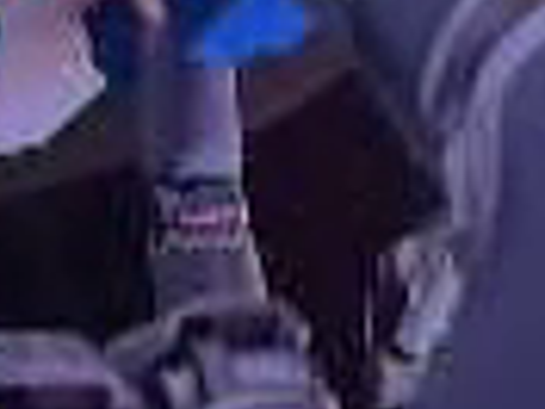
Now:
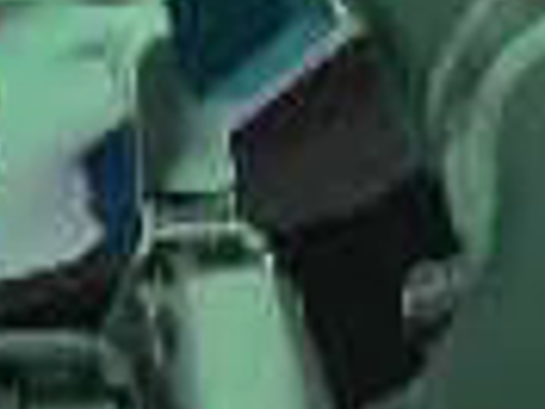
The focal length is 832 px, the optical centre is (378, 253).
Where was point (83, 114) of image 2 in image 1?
out of view
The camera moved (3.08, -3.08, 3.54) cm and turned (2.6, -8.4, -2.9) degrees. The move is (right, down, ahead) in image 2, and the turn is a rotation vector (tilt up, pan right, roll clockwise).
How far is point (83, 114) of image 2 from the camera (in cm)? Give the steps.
Same point in image 1: out of view, so can't triangulate
Estimated depth ≈ 20.1 cm
